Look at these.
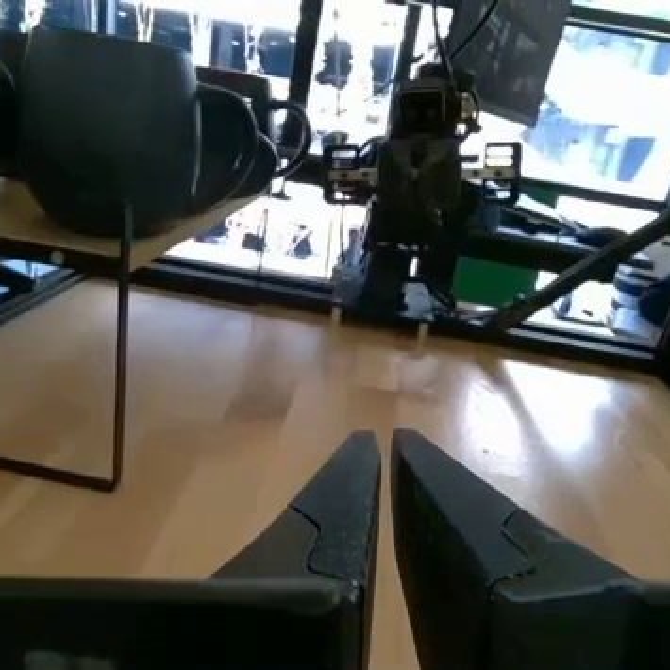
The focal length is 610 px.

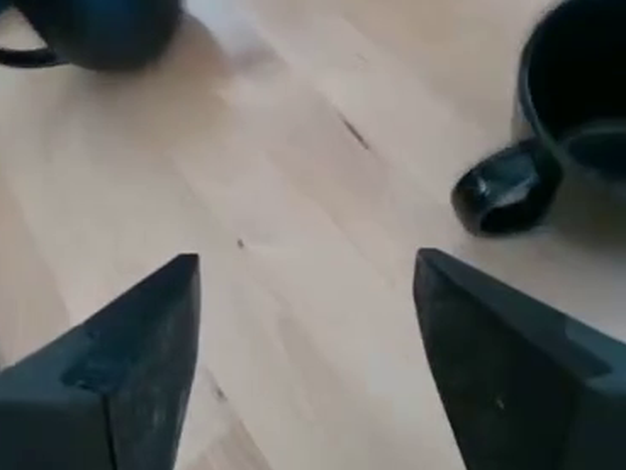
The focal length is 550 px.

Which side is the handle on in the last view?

right

